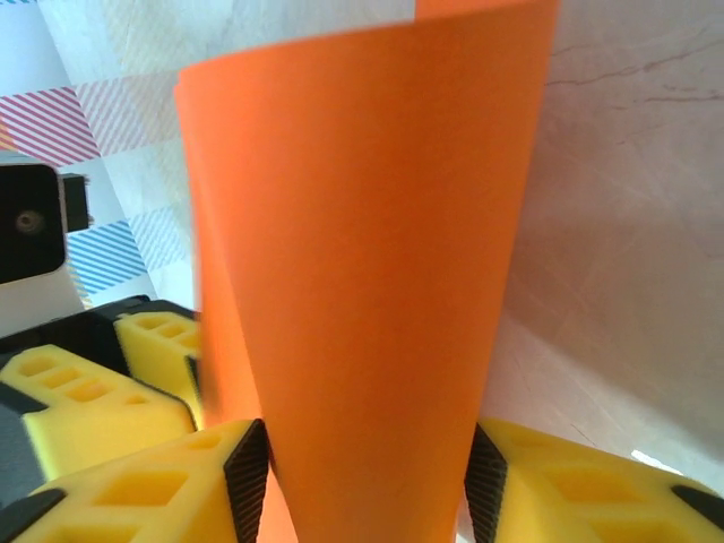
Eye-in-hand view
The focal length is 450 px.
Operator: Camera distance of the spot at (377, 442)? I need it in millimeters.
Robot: 70 millimeters
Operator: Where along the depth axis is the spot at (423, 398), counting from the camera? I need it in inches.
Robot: 2.7 inches
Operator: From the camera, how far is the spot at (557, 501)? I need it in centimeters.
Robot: 6.0 centimeters
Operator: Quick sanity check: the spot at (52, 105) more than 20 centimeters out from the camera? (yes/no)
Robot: yes
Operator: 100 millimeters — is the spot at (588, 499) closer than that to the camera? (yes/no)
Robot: yes
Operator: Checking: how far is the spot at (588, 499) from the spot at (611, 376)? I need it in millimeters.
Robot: 33 millimeters
